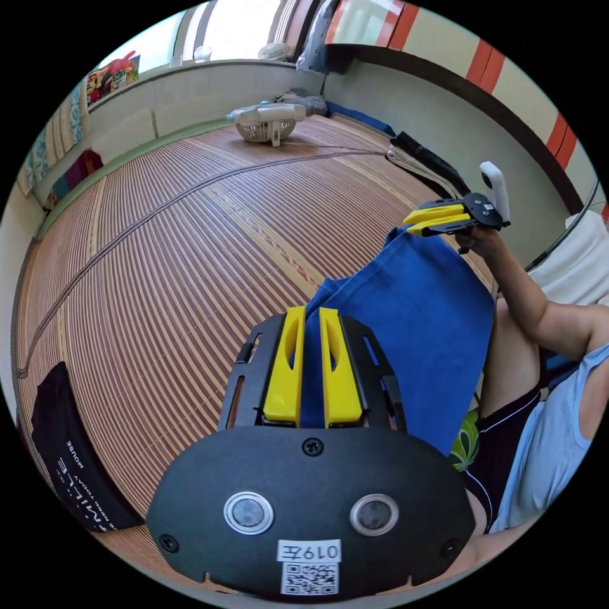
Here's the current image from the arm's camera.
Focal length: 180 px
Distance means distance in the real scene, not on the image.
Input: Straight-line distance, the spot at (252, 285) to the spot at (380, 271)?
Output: 0.246 m
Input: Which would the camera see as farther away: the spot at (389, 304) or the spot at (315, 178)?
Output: The spot at (315, 178)
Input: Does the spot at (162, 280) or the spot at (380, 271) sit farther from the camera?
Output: The spot at (380, 271)
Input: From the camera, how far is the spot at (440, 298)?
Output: 0.364 m
